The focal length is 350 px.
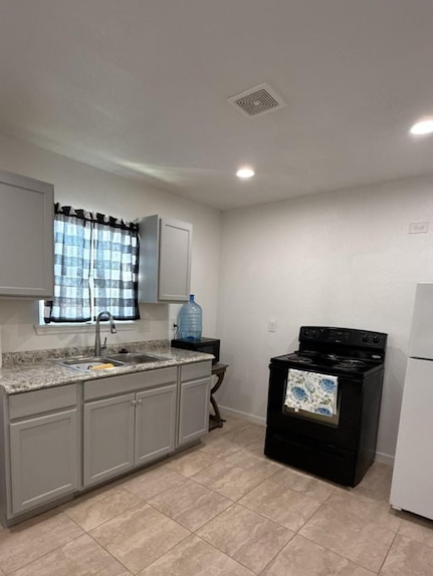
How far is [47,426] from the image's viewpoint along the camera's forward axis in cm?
194

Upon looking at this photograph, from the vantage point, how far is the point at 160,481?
2.47m

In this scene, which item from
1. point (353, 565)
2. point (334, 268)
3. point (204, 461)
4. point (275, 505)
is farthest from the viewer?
point (334, 268)

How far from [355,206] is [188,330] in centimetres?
204

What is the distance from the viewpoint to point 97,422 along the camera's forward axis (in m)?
2.22

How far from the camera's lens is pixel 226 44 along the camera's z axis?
1.66 metres

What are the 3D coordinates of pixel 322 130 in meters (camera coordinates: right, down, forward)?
(0.65, -0.94, 2.43)

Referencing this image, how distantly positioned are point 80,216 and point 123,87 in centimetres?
116

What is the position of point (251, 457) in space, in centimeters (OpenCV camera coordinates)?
(32, 156, 302)

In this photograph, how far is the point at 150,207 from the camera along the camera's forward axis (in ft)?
11.6

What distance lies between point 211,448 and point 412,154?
286 centimetres

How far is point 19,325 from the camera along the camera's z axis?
2.47 m

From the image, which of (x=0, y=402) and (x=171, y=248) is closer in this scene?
(x=0, y=402)

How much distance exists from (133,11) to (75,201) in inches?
65.4

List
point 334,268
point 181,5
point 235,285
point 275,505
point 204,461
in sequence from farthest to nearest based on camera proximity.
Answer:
point 235,285 > point 334,268 > point 204,461 > point 275,505 > point 181,5

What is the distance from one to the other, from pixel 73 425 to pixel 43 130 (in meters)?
1.98

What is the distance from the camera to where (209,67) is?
5.93 feet

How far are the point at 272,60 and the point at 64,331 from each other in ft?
7.36

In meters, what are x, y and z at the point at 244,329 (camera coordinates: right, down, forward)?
(0.32, 0.53, 4.15)

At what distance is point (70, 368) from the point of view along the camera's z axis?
7.70 feet

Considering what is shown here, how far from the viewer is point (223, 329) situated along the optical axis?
4.37m

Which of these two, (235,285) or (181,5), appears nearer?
(181,5)

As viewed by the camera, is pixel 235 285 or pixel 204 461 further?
pixel 235 285
